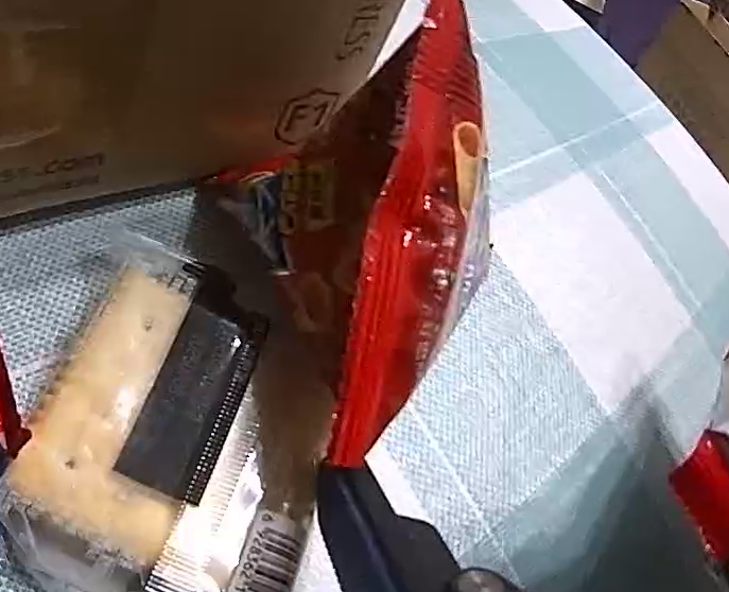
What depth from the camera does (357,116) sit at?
0.144 meters

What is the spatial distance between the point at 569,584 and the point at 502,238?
128 millimetres

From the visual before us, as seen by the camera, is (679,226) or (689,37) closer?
(679,226)

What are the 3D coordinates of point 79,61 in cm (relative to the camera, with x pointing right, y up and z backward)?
(-5.8, 5.1, -12.2)

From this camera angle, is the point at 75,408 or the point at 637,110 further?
the point at 637,110

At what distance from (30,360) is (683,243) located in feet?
1.009

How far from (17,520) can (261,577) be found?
0.054 metres

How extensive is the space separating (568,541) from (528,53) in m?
0.259

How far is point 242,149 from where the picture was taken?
0.186m

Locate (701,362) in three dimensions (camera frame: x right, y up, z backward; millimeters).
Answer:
(159, -29, -272)

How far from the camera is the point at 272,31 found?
0.147m

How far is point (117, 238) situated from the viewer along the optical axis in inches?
6.92

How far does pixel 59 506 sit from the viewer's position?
11.9cm

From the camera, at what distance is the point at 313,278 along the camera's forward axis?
0.142 meters

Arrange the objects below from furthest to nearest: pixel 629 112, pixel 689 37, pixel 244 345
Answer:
1. pixel 689 37
2. pixel 629 112
3. pixel 244 345

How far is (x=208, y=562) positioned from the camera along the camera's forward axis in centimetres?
12.8

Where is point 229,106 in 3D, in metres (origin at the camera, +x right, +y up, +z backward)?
(-0.034, 0.050, -0.165)

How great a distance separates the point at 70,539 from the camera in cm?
11.9

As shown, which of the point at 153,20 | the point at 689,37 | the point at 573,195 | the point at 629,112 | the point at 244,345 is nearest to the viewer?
the point at 153,20

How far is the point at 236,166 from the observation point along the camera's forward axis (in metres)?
0.193

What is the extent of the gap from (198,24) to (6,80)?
0.146 feet

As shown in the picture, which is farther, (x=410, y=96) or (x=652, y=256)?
(x=652, y=256)

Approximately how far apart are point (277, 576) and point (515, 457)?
95 millimetres
